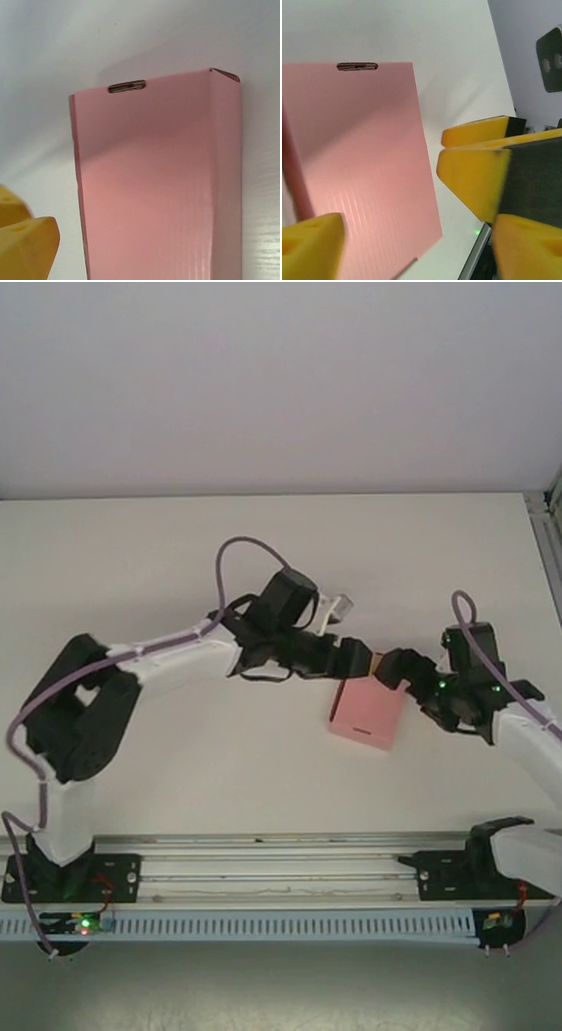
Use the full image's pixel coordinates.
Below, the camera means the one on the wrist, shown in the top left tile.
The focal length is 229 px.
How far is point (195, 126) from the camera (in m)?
0.104
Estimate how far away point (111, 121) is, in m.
0.130
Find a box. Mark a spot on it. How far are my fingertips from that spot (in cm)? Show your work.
Where the fingertips would meet: at (173, 226), depth ≈ 9.4 cm
Box: at (158, 187), depth ≈ 11.9 cm
Ahead = object depth − fingertip depth = 11.9 − 9.4 = 2.5 cm
Right of the fingertips ≈ -0.7 cm
Down from the fingertips ≈ -1.1 cm
Total distance = √(ahead² + right² + down²) = √(2.5² + (-0.7)² + (-1.1)²) = 2.8 cm
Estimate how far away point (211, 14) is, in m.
0.135
